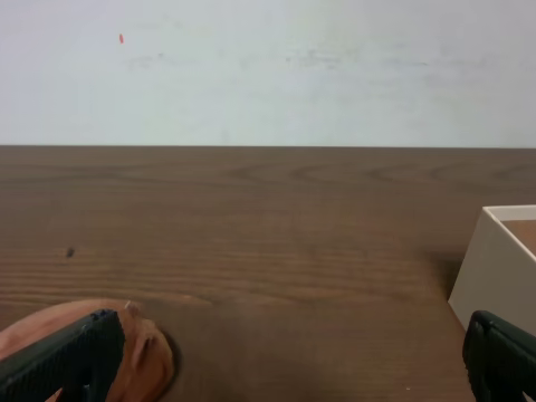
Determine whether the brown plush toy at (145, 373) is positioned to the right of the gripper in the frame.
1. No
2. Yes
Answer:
1
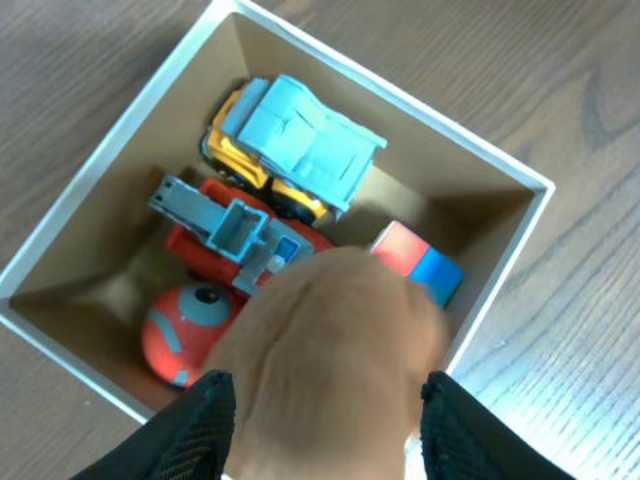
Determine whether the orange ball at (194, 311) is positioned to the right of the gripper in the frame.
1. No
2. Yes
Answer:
1
